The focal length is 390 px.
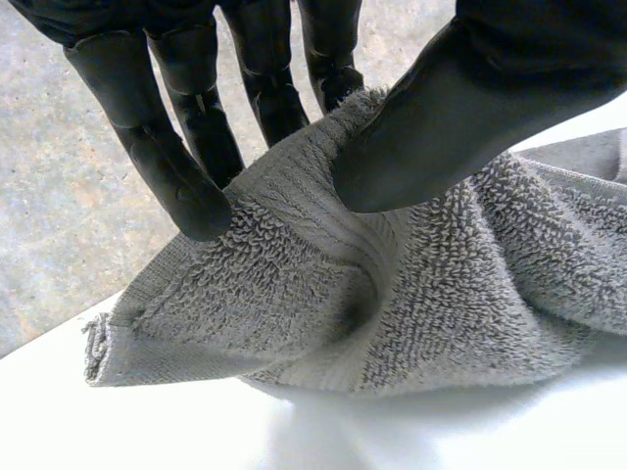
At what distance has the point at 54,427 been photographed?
1.096 ft

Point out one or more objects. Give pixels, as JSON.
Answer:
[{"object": "towel", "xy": [392, 295]}]

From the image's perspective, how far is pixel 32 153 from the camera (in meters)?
0.519

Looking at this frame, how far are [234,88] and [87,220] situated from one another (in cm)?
30.2

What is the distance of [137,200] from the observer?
0.587 meters

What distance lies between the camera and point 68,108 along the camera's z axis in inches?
20.69

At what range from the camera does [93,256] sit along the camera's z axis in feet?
1.893

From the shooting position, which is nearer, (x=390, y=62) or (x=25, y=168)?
(x=25, y=168)

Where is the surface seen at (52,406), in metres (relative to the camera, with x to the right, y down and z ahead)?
(-0.253, 0.163, 0.367)

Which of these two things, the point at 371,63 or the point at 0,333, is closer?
the point at 0,333

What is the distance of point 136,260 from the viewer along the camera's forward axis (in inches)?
23.80

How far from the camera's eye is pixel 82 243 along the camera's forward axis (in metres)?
0.567

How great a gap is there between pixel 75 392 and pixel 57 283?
0.840ft

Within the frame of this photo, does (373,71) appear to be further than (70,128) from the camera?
Yes

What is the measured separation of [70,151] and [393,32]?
58.1cm

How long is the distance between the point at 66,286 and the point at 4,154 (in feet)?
0.652

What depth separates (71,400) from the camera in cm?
36.2

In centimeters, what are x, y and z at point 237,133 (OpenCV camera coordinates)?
(-12.6, -17.2, 63.0)
